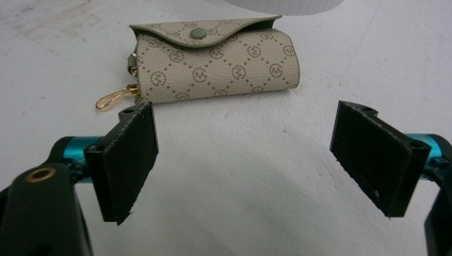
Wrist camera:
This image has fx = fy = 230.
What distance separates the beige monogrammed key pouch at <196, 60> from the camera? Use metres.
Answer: Roughly 0.139 metres
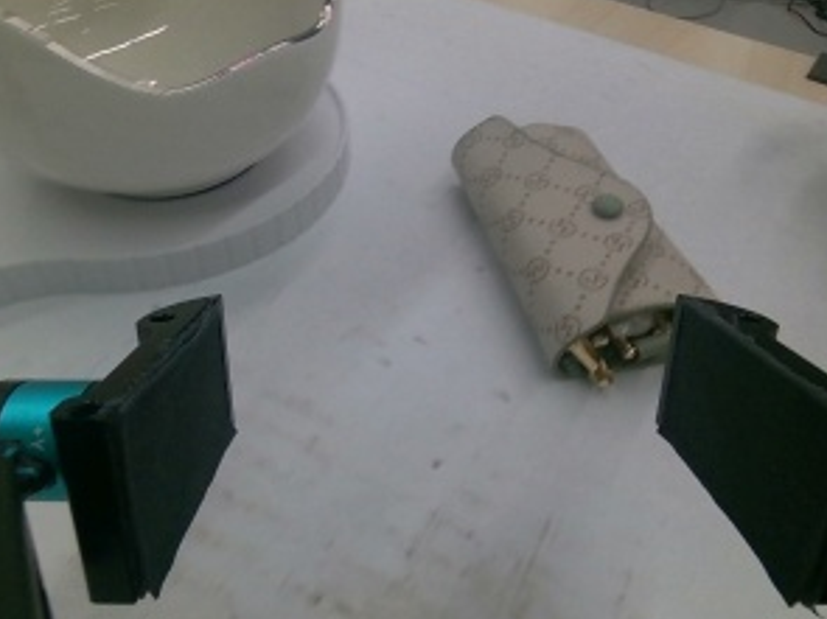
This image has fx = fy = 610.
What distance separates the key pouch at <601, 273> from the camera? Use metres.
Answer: Roughly 0.185 metres
